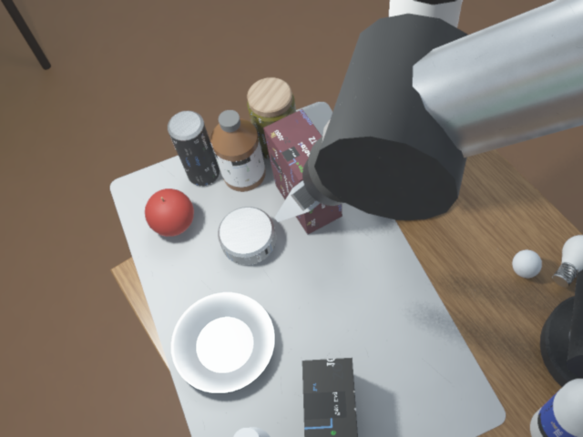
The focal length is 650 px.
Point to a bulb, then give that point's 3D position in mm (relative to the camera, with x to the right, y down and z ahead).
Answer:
[576,259], at (395, 56, 895)

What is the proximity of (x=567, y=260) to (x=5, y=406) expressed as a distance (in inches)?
51.78

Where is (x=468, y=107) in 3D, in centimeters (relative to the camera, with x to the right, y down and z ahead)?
(11.9, -7.4, 43.6)

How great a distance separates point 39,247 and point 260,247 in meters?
1.036

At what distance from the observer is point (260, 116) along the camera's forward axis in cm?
97.3

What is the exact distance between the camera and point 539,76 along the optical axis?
0.403 m

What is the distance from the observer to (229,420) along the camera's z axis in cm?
87.4

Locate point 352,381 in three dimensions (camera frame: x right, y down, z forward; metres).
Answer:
(0.075, 0.203, 0.808)

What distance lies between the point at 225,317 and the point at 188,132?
0.888ft

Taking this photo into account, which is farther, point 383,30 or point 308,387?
point 308,387

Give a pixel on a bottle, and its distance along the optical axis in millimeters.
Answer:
[582, 406], 677 millimeters

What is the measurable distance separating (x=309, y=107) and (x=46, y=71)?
129.1 cm

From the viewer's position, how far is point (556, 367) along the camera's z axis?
836 millimetres

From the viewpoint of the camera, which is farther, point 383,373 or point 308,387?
point 383,373

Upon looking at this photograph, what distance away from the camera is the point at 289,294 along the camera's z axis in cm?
95.3

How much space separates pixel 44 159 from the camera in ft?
6.300

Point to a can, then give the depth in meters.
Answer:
(247, 235), 0.967 meters

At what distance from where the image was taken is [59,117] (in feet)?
6.536

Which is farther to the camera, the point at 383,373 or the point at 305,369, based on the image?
the point at 383,373

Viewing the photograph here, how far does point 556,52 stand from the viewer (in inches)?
15.56
